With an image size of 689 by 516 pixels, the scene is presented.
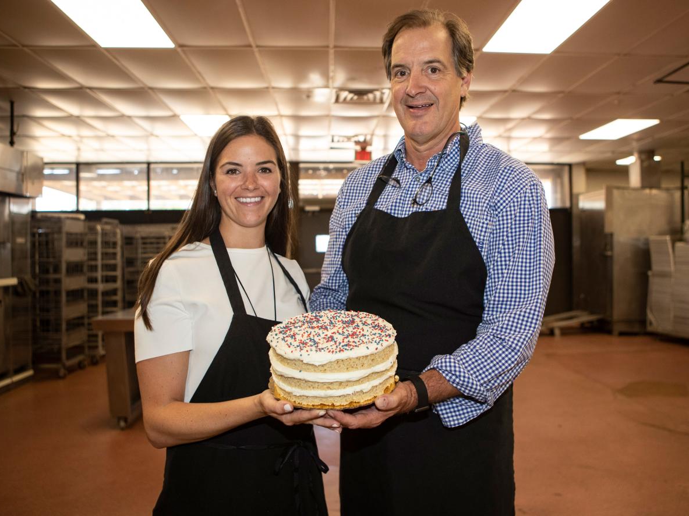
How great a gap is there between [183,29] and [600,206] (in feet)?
26.6

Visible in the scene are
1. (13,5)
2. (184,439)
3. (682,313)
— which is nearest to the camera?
(184,439)

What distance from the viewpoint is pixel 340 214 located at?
181 centimetres

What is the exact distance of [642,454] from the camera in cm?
371

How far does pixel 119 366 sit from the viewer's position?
4.29 meters

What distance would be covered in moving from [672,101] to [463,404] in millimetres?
6901

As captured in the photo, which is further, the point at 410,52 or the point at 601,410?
the point at 601,410

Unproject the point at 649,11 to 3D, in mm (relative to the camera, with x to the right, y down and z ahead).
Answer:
(2574, -2082, 4049)

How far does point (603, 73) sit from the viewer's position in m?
5.40

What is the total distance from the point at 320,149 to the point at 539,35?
17.0 feet

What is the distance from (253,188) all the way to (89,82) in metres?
5.10

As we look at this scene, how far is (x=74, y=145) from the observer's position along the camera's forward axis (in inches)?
327

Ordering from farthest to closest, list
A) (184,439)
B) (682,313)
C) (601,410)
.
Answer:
(682,313), (601,410), (184,439)

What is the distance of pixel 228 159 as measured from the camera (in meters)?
1.54

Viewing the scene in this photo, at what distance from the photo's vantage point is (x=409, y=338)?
1.49 meters

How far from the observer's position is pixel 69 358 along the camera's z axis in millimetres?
6644

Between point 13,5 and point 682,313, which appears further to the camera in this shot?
point 682,313

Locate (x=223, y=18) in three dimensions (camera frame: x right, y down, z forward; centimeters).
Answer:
(-105, -207, 409)

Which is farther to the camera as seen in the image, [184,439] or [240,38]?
[240,38]

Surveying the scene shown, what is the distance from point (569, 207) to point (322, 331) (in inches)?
425

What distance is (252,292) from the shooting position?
5.12 ft

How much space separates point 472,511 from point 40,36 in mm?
5178

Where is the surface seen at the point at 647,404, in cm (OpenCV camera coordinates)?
(307, 148, 485)
